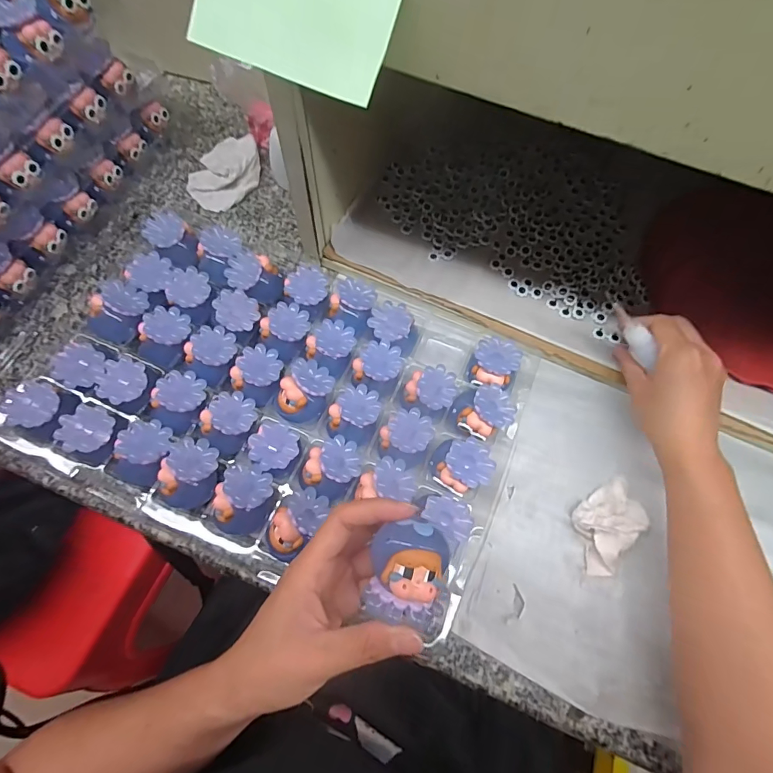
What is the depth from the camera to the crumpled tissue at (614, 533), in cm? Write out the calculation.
Opposite edges: (584, 564), (649, 520)
True span parallel to the image plane ≈ 6.3 cm
Span in pixels = √((649 − 584)² + (564 − 520)²) = 78 px
Focal length ≈ 420 px
Distance from the camera = focal length × true span ÷ span in pixels = 420 × 6.3 ÷ 78 = 33.9 cm
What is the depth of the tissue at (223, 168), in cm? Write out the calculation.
Opposite edges: (191, 197), (256, 142)
True span parallel to the image plane ≈ 9.4 cm
Span in pixels = √((256 − 191)² + (197 − 142)²) = 85 px
Distance from the camera = focal length × true span ÷ span in pixels = 420 × 9.4 ÷ 85 = 46.4 cm
